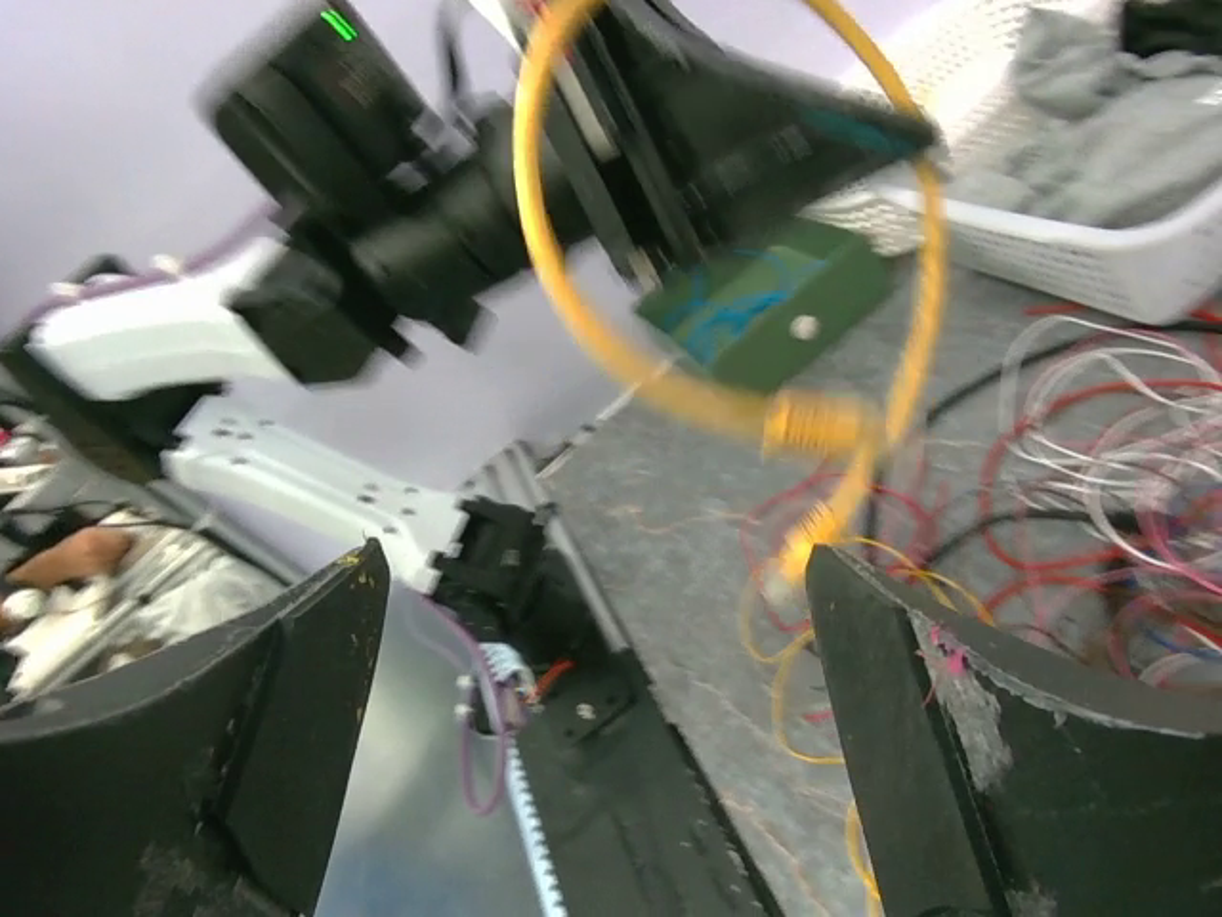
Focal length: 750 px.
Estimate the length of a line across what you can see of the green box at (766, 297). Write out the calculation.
Actual size: about 18.8 cm
Edge pixels: (692, 360), (844, 232)
Size in pixels = sqrt((844 - 692)^2 + (360 - 232)^2) = 199 px
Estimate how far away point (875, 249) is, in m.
0.644
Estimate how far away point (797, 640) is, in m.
0.499
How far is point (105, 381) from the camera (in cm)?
42.9
